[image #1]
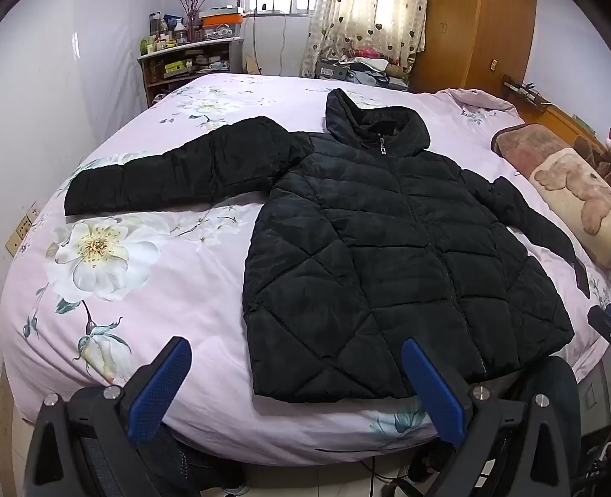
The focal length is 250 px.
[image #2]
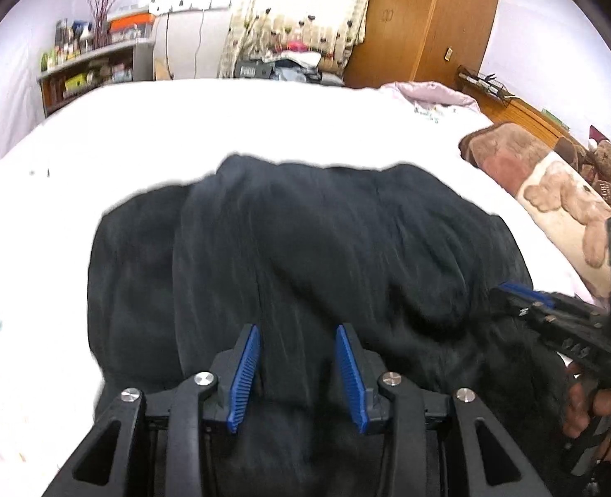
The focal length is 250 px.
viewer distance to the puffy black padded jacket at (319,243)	0.155 meters
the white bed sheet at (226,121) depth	0.456 meters
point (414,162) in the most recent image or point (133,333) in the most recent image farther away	point (414,162) in the most recent image
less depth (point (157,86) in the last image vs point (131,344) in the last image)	point (131,344) in the last image
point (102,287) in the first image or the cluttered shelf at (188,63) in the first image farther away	the cluttered shelf at (188,63) in the first image
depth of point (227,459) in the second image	0.093 meters
